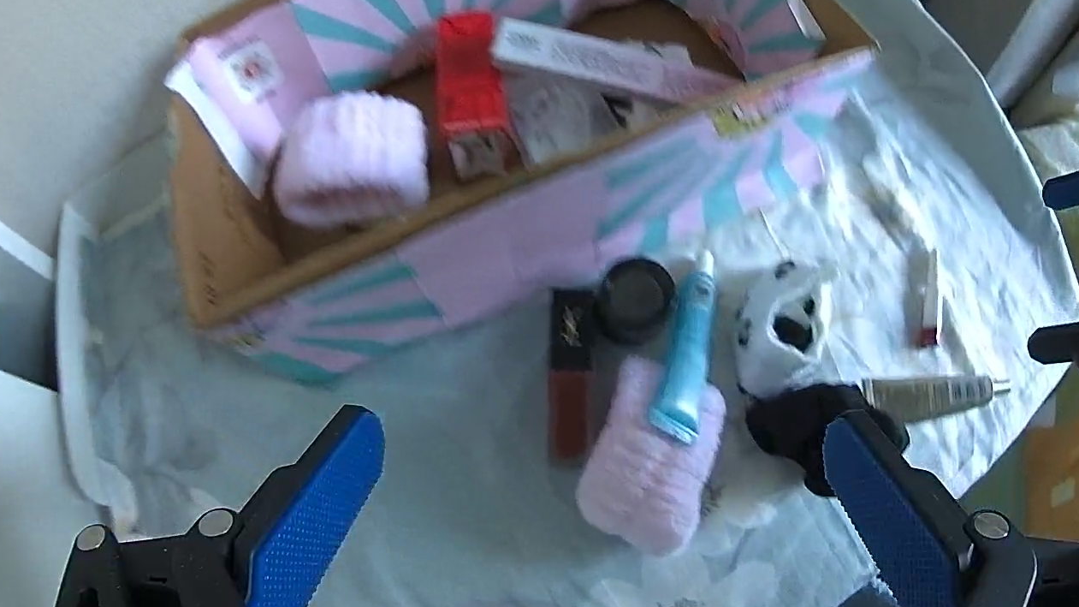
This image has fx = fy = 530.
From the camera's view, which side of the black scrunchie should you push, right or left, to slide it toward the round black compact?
Right
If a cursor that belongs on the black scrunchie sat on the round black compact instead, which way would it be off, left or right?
Left
